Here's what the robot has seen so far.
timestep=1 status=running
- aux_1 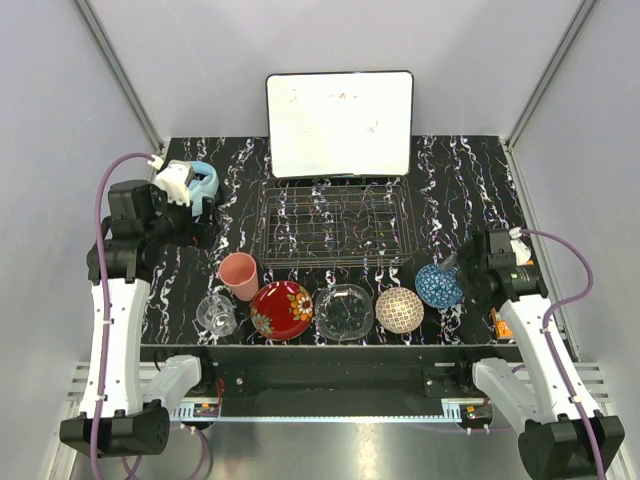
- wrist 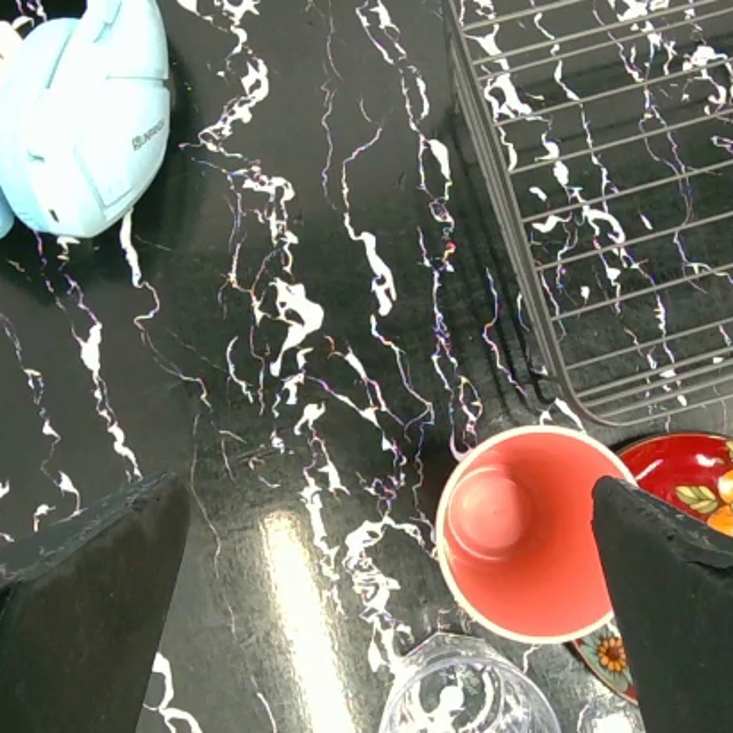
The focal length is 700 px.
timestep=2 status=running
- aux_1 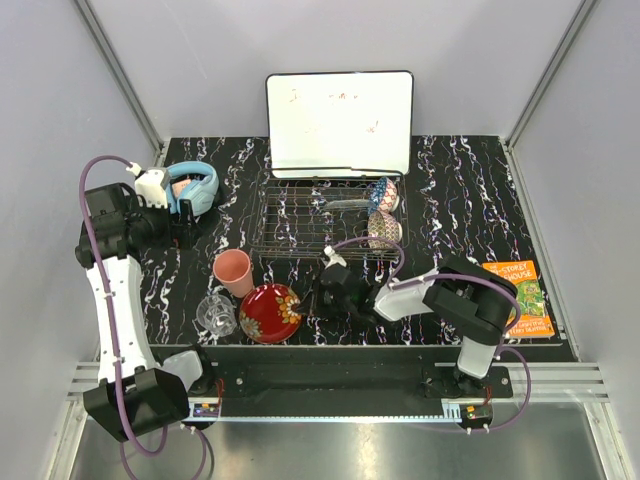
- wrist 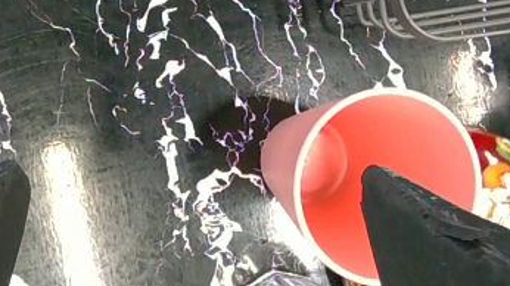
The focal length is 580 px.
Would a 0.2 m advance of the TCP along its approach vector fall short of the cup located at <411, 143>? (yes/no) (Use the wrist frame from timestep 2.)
No.
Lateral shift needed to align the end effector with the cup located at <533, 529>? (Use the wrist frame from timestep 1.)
My estimate is 0.077 m to the right.
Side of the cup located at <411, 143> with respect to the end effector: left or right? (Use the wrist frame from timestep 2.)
Pretty sure it's right.
